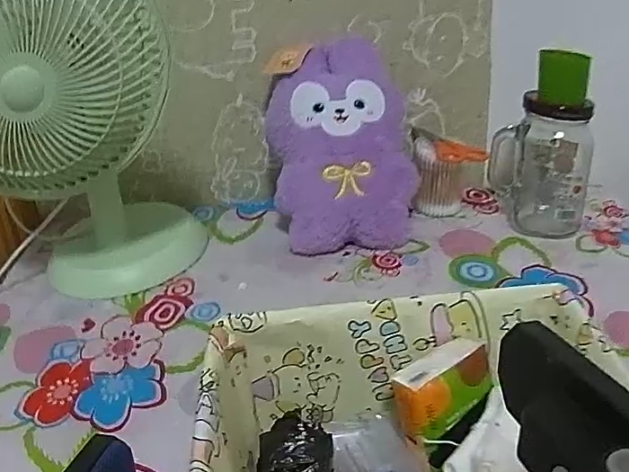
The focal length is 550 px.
Is the purple plush toy broader than 10 inches?
(A) No
(B) Yes
Answer: A
Does the purple plush toy need to move down or up in the image so that it reaches the green desk fan?
(A) up
(B) down
Answer: A
Which way must the green desk fan move to reach the purple plush toy, left or right?
(A) left
(B) right
Answer: B
From the camera's point of view, does the purple plush toy need to move closer or farther to get to the green desk fan?
(A) farther
(B) closer
Answer: B
